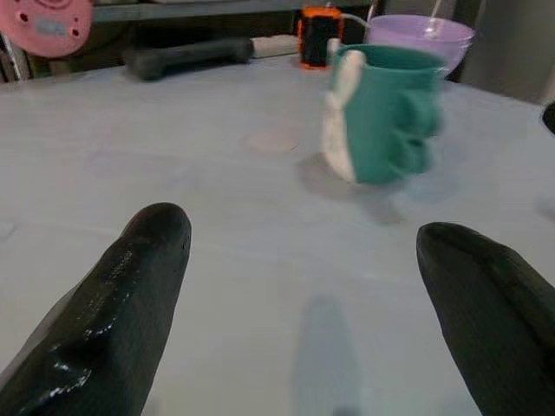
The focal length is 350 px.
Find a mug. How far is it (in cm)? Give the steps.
Location: (390, 113)
Opposite edges: (325, 109), (440, 118)
Size in pixels = sqrt((440 - 325)^2 + (118 - 109)^2) = 115 px
True size: about 8.2 cm
Distance = focal length * true size / size in pixels = 350 * 8.2 / 115 = 25.0 cm
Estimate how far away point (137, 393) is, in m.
0.067
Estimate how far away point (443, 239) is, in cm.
9.0
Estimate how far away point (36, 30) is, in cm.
44.1
